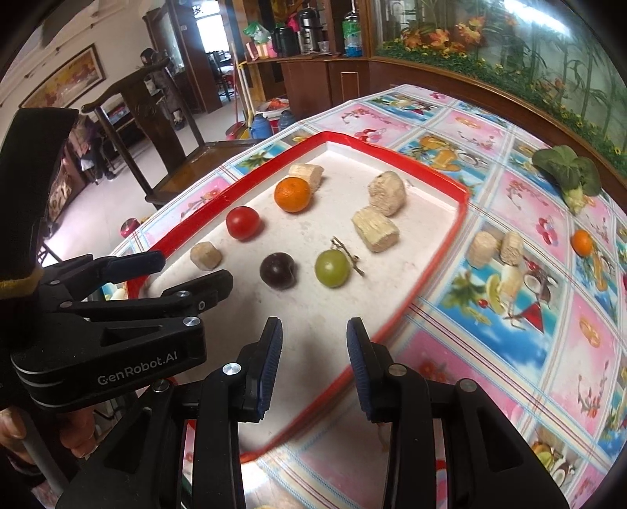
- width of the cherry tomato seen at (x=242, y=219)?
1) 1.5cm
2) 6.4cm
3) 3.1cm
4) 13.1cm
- 3)
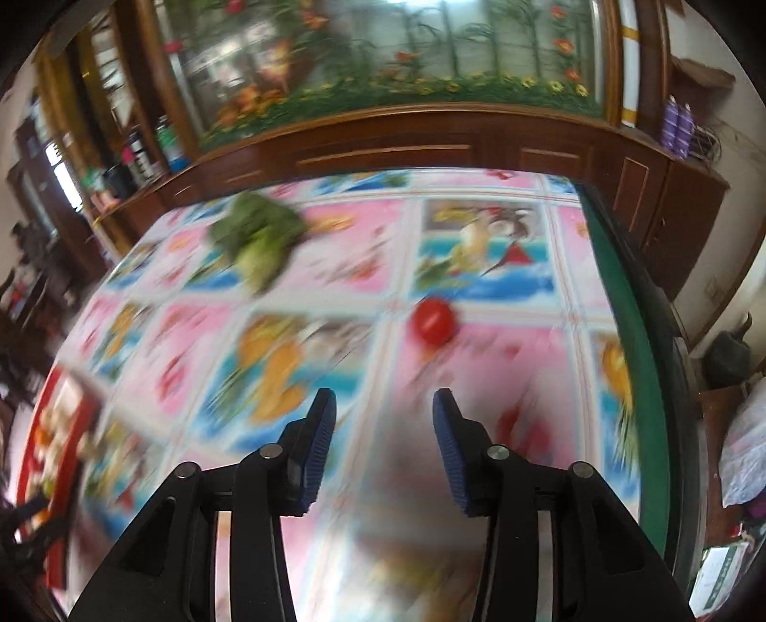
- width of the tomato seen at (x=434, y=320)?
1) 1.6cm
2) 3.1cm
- 2)
